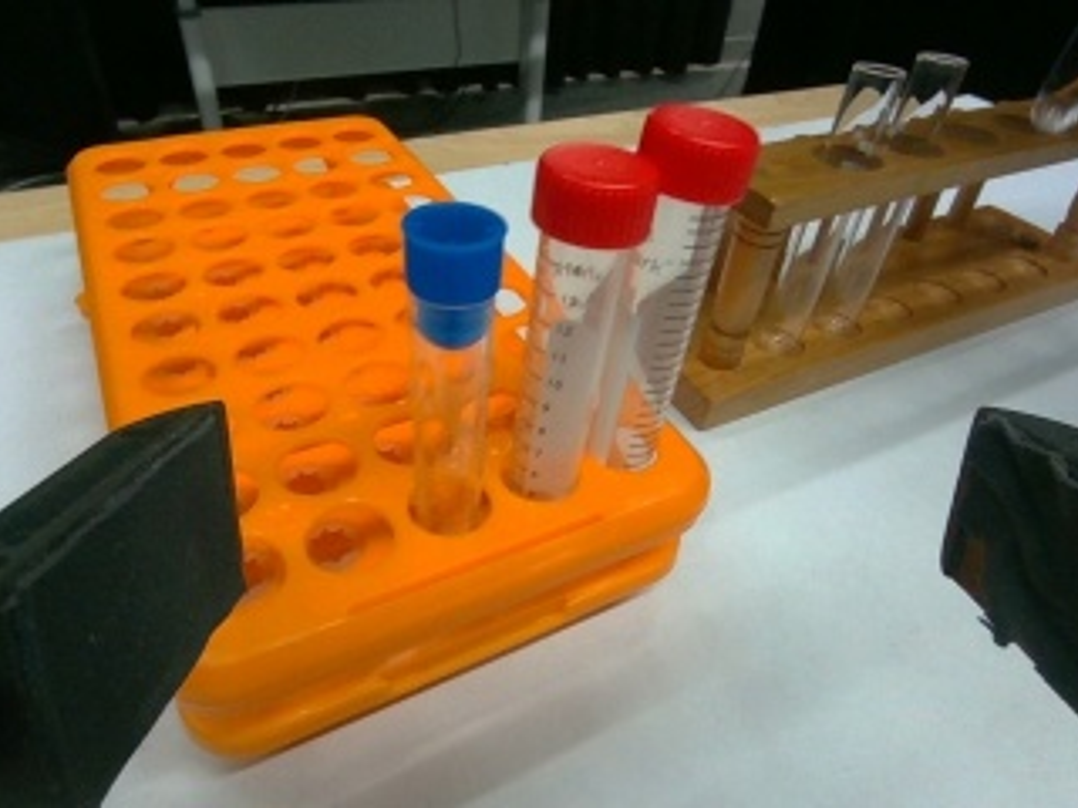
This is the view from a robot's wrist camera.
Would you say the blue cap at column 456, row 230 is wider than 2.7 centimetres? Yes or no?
no
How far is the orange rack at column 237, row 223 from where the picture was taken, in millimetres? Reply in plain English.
The depth of the orange rack at column 237, row 223 is 246 millimetres.
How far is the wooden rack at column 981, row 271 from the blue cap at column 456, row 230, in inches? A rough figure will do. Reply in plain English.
Between the wooden rack at column 981, row 271 and the blue cap at column 456, row 230, the distance is 12 inches.
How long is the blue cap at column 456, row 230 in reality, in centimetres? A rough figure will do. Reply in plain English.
From one end to the other, the blue cap at column 456, row 230 is roughly 2 centimetres.
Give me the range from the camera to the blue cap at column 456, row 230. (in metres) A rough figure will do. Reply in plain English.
Looking through the camera, the blue cap at column 456, row 230 is about 0.12 metres away.
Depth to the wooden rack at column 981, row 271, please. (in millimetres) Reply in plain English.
The distance between the lens and the wooden rack at column 981, row 271 is 325 millimetres.
